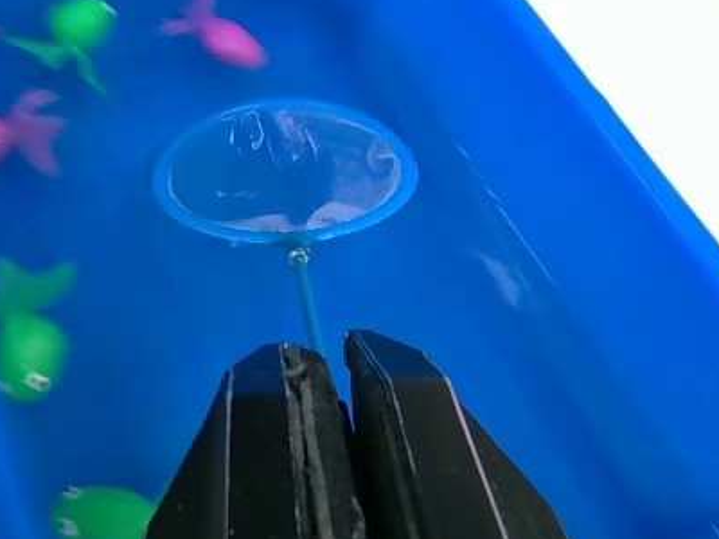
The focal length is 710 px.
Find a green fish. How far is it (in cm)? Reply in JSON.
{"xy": [29, 351], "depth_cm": 18.3}
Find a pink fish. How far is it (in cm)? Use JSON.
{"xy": [229, 44], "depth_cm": 24.5}
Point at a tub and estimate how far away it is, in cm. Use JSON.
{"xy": [543, 265], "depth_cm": 22.9}
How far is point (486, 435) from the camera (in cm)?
6.9
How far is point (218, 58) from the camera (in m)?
0.25
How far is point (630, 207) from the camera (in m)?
0.20
